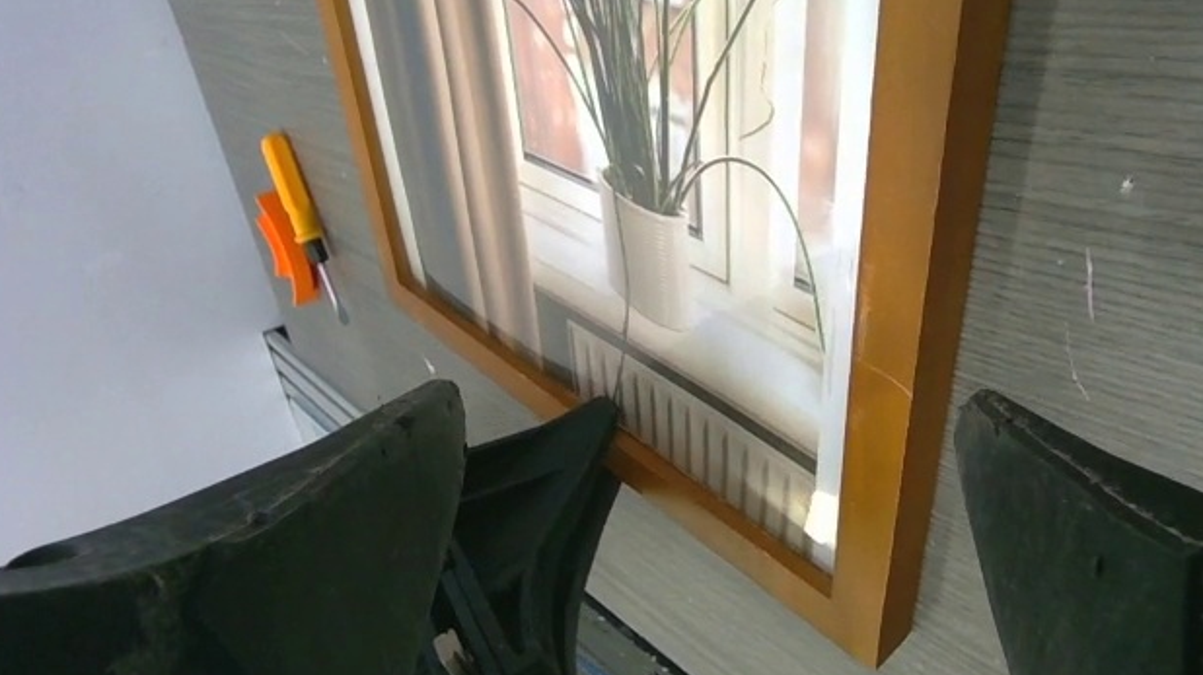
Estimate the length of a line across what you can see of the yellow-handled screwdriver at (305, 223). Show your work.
True size ≈ 14.4 cm
Edge pixels: (270, 132), (344, 323)
Size in the image = sqrt((344 - 270)^2 + (323 - 132)^2) = 205 px
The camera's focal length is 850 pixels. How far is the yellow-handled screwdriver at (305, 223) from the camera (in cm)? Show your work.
Depth = focal length * true size / size in the image = 850 * 14.4 / 205 = 59.7 cm
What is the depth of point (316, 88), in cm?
48.4
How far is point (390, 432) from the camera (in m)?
0.116
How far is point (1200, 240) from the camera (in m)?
0.167
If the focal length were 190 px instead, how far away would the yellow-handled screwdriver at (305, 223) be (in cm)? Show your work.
Depth = focal length * true size / size in the image = 190 * 14.4 / 205 = 13.3 cm
